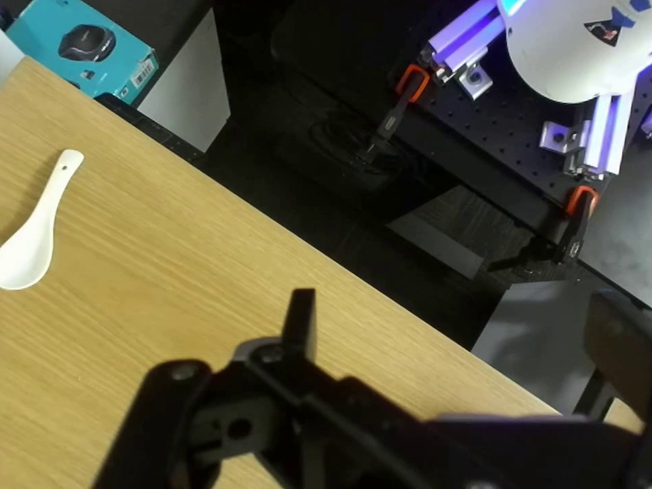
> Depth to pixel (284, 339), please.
5.0 in.
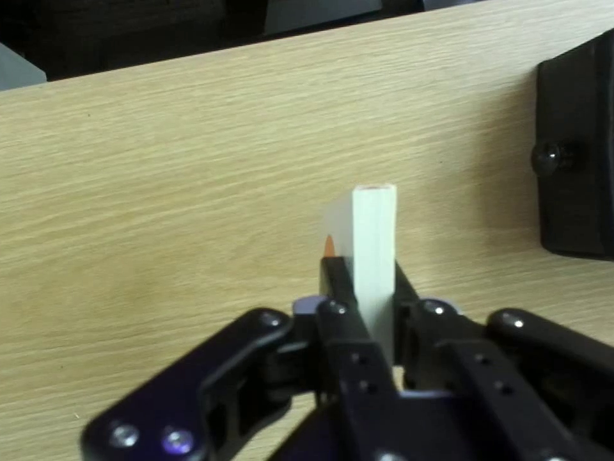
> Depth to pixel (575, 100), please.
11.9 in.
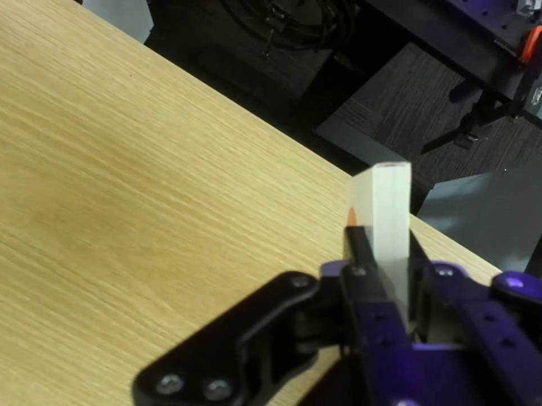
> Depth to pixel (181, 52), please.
44.5 in.
